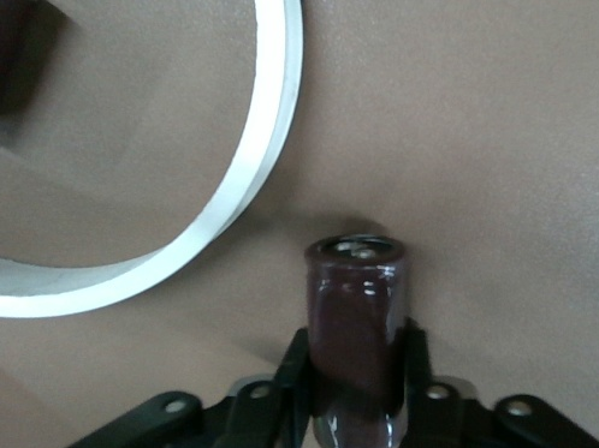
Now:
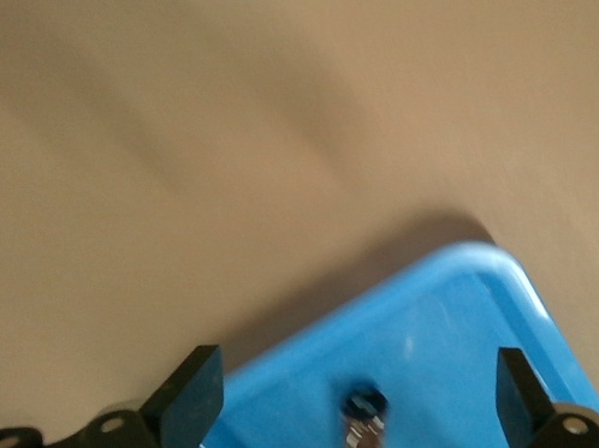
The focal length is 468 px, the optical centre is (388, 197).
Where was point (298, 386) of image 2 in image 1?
out of view
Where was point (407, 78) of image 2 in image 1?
out of view
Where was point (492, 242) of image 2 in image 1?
out of view
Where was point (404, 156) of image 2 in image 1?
out of view
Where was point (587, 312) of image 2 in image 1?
out of view
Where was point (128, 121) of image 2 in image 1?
out of view
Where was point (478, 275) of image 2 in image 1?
out of view
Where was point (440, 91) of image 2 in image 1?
out of view
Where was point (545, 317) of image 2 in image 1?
out of view
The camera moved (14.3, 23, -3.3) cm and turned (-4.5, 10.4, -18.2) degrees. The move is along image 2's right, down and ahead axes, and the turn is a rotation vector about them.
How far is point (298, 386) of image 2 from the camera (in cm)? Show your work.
In image 1: out of view, so can't triangulate
Depth by eye: about 29.9 cm
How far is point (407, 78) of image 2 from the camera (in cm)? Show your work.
In image 1: out of view, so can't triangulate
Depth by eye: about 25.0 cm
